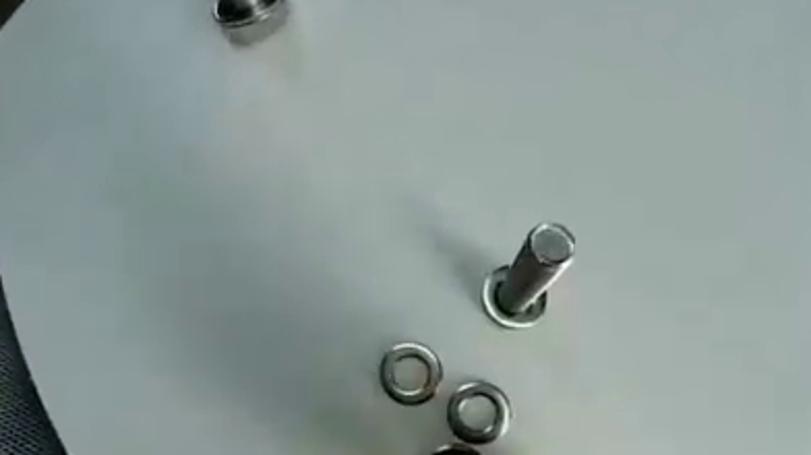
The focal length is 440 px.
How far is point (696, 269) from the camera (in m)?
0.135
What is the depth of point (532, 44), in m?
0.157
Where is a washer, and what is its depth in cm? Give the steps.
Location: (406, 350)
Endpoints: (379, 373), (441, 373)
Apparent span = 441 - 379 = 62 px
Real span ≈ 1.9 cm
Depth = focal length × real span / apparent span = 440 × 1.9 / 62 = 13.5 cm
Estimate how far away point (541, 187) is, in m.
0.142
